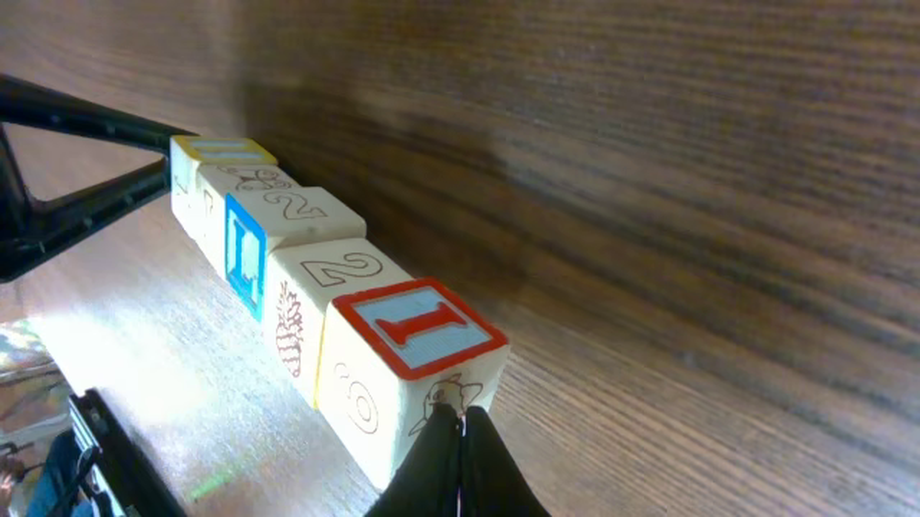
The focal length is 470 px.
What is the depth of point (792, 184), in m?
0.083
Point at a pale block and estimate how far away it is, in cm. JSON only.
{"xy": [413, 354], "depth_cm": 9.2}
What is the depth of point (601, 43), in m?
0.099
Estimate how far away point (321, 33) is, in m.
0.156
